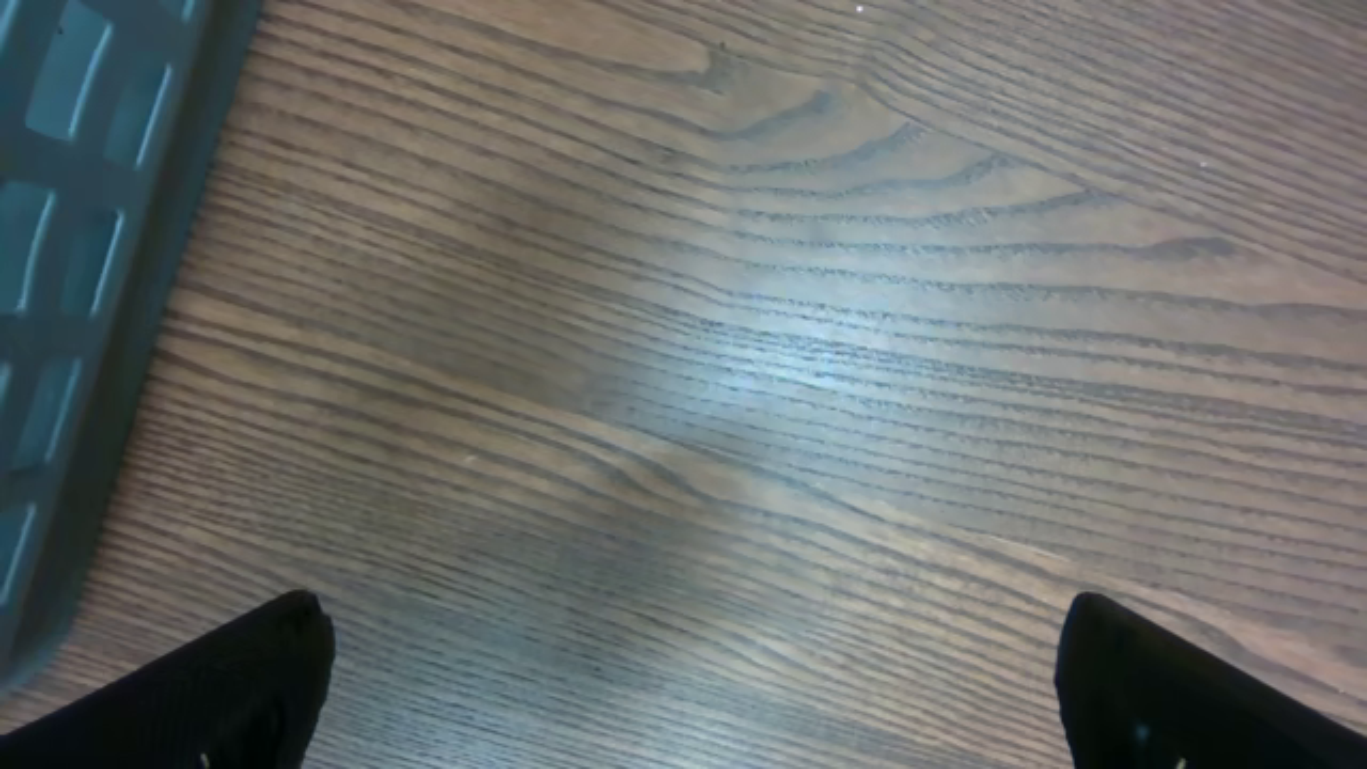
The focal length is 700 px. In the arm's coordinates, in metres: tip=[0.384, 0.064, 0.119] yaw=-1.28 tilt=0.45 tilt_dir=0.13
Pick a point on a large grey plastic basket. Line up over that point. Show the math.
Large grey plastic basket: pixel (120, 67)
Where the gripper would land: (651, 486)
Offset right in the image ≈ -0.116 m
Offset up in the image ≈ 0.100 m
Image right, in the arm's axes = (cos(yaw), sin(yaw)) = (cos(-1.28), sin(-1.28)) = (0.287, -0.958)
Image up, in the arm's axes = (-sin(yaw), cos(yaw)) = (0.958, 0.287)
Move = offset right · image right + offset up · image up = -0.116 · (0.287, -0.958) + 0.100 · (0.958, 0.287) = (0.063, 0.140) m
Goal = tip + move = (0.384, 0.064) + (0.063, 0.140) = (0.447, 0.204) m
Length of the move = √(0.063² + 0.140²) = 0.154 m
Lined up already (within 0.02 m)? 0.154 ≥ 0.02, so no
